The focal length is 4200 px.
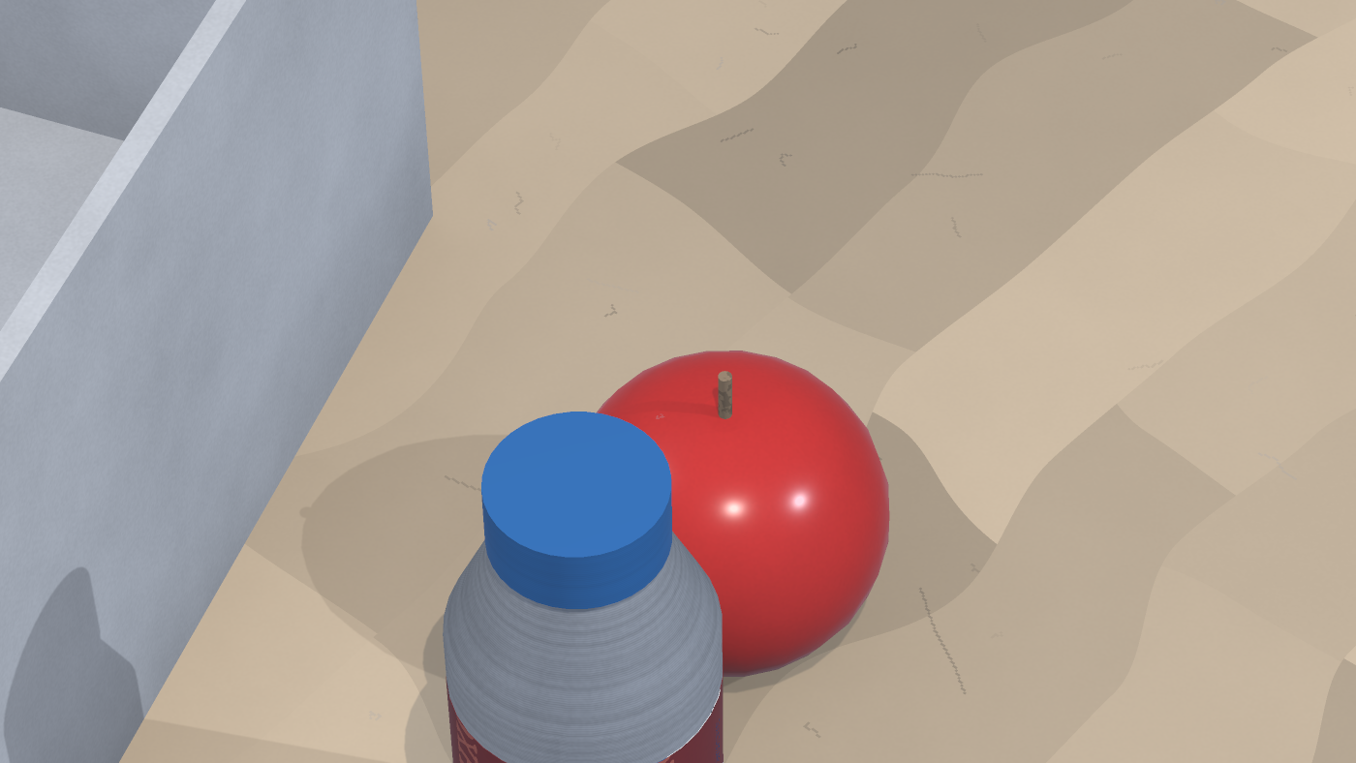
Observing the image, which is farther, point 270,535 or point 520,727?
point 270,535

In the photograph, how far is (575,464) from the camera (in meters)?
0.66

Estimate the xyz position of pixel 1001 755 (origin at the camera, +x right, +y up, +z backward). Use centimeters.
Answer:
(5.9, -6.9, -77.0)

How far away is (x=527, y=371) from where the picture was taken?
0.83 m

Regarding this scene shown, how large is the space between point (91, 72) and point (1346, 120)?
0.856 ft

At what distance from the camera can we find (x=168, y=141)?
714mm

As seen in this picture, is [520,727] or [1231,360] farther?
[1231,360]

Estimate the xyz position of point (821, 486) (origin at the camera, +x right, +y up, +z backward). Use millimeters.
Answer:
(26, -19, -749)

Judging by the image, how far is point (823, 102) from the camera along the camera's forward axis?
883 mm

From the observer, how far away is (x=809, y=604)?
0.75 metres

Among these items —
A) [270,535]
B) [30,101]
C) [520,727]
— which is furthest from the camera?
[30,101]

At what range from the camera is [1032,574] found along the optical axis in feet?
2.62

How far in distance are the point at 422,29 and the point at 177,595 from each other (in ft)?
0.56

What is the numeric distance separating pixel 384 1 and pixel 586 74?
97 mm

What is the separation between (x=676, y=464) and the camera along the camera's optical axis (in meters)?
0.75

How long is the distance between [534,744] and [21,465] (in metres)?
0.10

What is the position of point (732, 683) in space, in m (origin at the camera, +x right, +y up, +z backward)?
(0.010, -0.056, -0.782)

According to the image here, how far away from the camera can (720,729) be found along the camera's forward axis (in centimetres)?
70.1

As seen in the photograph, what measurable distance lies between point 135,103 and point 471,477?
0.376 ft

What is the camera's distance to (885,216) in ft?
2.83

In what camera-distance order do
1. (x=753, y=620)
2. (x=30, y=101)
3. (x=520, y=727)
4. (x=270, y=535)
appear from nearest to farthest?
(x=520, y=727) → (x=753, y=620) → (x=270, y=535) → (x=30, y=101)
